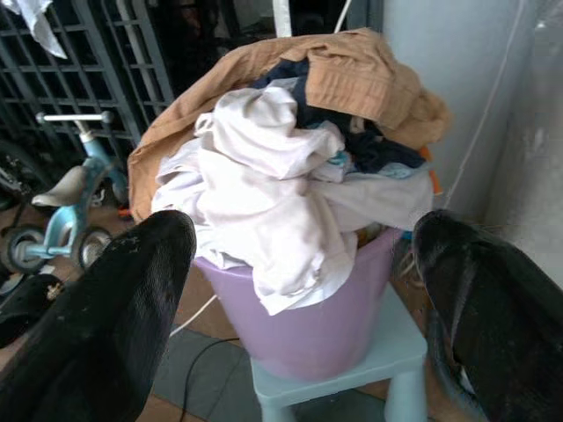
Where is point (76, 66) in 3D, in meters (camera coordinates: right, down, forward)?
(-0.784, -0.536, 1.317)

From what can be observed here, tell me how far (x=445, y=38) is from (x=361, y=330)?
0.754 m

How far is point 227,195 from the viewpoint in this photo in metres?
0.319

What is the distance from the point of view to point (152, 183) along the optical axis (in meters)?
0.478

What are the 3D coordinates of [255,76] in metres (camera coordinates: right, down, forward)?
(-0.042, -0.175, 0.468)

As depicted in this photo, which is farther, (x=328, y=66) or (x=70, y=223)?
(x=70, y=223)

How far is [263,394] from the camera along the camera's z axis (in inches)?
23.95

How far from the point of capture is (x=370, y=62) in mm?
319

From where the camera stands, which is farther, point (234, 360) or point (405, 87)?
point (234, 360)

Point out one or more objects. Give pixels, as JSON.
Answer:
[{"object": "purple laundry basket", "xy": [299, 326]}]

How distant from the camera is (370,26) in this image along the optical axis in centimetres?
89.8

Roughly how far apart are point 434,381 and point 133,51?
4.485 feet

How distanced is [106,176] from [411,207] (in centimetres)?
136.5

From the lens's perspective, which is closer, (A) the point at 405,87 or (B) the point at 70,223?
(A) the point at 405,87

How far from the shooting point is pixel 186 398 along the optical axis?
89.2 centimetres

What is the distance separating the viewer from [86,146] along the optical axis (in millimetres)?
1352

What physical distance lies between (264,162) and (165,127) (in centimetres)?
22.1

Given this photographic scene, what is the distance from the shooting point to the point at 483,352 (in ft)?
0.234
